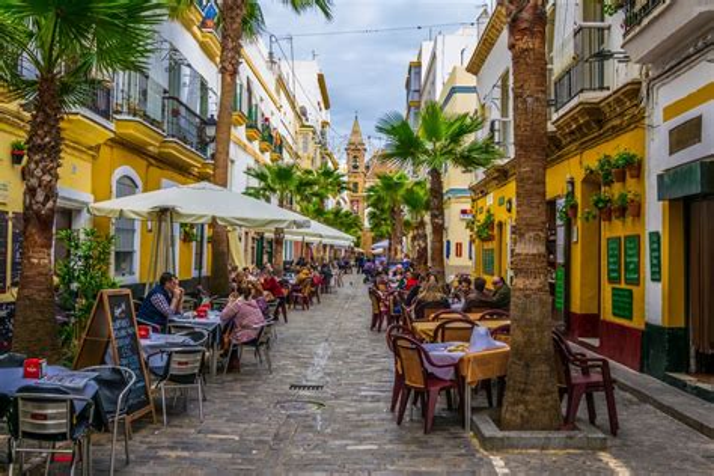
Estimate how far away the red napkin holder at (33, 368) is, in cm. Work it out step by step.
Opposite edges: (23, 366), (46, 366)
True size ≈ 17.0 cm
Apparent size = 46 − 23 = 23 px
Focal length ≈ 740 px
Depth = focal length × true size / apparent size = 740 × 17.0 / 23 = 547.0 cm
